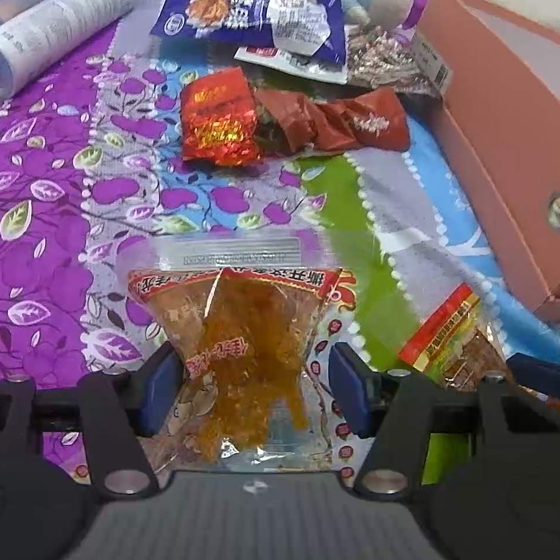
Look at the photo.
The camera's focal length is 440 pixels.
Question: If a plate must go to the right of both the white tube and the dark red wrapper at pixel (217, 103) in the image, which one must it go beside, the white tube or the dark red wrapper?
Answer: The dark red wrapper

Question: After the dark red wrapper and the white tube trade places, the dark red wrapper ends up on which side of where it started in the image, right or left?
Answer: Left

